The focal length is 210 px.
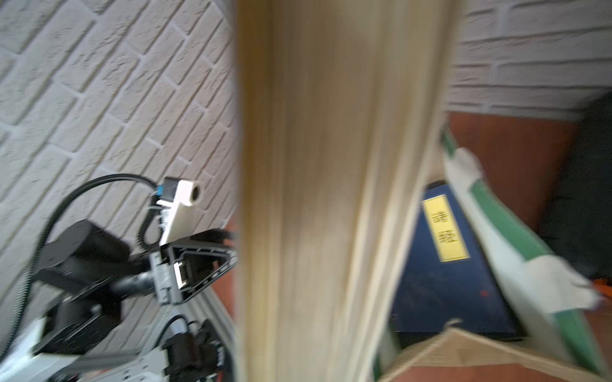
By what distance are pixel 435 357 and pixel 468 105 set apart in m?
0.45

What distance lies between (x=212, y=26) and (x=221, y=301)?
744mm

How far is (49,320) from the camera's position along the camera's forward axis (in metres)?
0.25

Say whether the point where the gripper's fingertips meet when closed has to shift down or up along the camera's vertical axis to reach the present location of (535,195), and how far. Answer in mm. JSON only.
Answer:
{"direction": "up", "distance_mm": 40}

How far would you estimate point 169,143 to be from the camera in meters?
0.62

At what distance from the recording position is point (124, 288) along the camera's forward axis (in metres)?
0.28

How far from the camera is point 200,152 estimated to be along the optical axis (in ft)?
2.27

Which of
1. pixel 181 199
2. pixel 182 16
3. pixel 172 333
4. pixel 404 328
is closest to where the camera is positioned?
pixel 404 328

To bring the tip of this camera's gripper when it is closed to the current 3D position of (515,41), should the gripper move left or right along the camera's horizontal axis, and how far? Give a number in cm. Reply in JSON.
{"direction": "right", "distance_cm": 32.5}

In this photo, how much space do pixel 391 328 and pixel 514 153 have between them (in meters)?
0.52

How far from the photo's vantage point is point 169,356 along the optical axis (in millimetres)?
437

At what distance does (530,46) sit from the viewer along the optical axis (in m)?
0.32

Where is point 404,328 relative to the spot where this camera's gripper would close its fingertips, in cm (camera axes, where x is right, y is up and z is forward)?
(12.1, -9.8, 15.1)

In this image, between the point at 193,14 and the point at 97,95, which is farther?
the point at 193,14

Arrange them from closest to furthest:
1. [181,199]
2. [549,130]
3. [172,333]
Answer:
[181,199] < [549,130] < [172,333]

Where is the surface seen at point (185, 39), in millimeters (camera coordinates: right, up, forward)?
(-306, 378, 580)

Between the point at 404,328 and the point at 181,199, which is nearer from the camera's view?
the point at 404,328

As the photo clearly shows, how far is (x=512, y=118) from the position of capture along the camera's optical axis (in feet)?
1.43

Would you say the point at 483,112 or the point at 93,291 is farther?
the point at 483,112

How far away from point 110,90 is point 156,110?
9.7 centimetres

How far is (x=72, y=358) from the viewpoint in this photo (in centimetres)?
26.7

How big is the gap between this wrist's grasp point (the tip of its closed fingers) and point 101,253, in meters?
0.31

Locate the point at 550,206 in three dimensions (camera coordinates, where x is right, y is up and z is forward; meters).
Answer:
(0.395, -0.025, 0.336)

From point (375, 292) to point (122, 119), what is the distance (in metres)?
0.68

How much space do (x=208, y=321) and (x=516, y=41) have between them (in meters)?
0.50

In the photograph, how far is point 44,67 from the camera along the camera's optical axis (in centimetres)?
42.5

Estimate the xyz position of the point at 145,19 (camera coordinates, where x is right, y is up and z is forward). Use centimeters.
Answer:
(-36.5, 37.9, 51.2)
